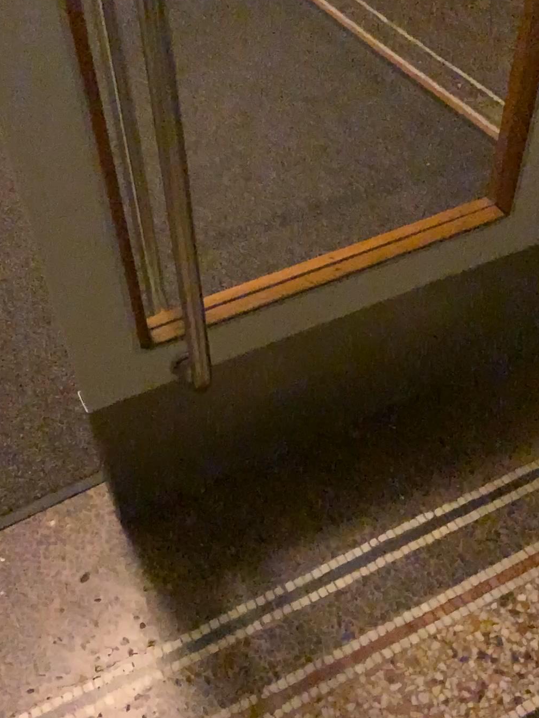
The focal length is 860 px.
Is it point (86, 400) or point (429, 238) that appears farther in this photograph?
point (429, 238)

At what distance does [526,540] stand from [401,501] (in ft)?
0.71

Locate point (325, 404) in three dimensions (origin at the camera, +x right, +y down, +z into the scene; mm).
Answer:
(100, 81, 1550)

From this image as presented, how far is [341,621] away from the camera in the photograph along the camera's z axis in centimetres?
139

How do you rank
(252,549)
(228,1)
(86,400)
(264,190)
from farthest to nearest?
(228,1) > (264,190) > (252,549) > (86,400)

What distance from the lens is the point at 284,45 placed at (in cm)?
261

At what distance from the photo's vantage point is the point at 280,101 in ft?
7.85

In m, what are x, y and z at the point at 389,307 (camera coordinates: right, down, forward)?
(0.20, -0.09, 1.42)

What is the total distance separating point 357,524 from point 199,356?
19.8 inches

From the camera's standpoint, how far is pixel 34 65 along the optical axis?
34.0 inches

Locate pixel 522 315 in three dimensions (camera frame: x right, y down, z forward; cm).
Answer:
(48, -8, 163)

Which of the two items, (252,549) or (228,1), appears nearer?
(252,549)

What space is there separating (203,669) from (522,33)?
1.05 m

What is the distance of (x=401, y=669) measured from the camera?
1344mm

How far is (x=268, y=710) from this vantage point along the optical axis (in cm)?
131

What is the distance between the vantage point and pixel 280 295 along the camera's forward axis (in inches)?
52.0

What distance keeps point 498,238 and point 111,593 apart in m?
0.87

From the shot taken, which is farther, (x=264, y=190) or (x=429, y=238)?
(x=264, y=190)

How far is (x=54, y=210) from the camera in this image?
997 mm

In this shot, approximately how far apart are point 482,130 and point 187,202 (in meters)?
1.33

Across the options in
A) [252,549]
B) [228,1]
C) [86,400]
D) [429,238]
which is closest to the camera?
[86,400]

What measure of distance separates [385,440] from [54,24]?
39.8 inches

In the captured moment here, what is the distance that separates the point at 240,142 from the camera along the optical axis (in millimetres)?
2270
